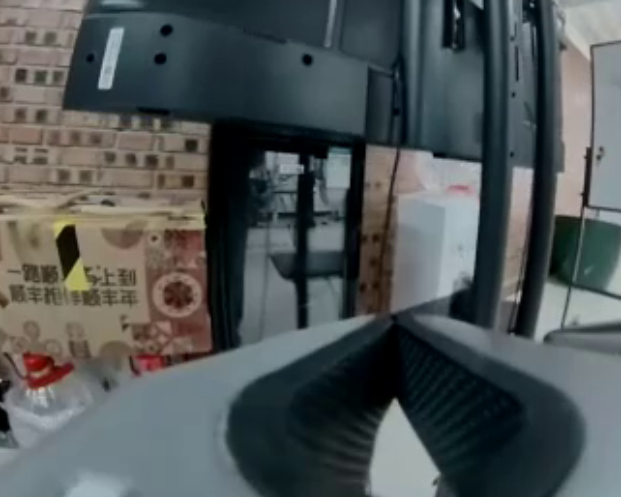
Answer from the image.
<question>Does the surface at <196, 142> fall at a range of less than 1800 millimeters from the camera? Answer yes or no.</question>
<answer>yes</answer>
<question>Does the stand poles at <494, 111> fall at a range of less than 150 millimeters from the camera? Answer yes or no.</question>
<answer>no</answer>
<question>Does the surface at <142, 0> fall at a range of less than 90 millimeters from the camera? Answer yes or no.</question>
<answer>no</answer>
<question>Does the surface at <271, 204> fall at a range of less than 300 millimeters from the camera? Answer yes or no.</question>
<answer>no</answer>
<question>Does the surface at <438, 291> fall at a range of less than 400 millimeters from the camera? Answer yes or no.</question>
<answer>no</answer>
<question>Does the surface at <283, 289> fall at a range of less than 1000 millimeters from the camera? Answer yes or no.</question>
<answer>yes</answer>
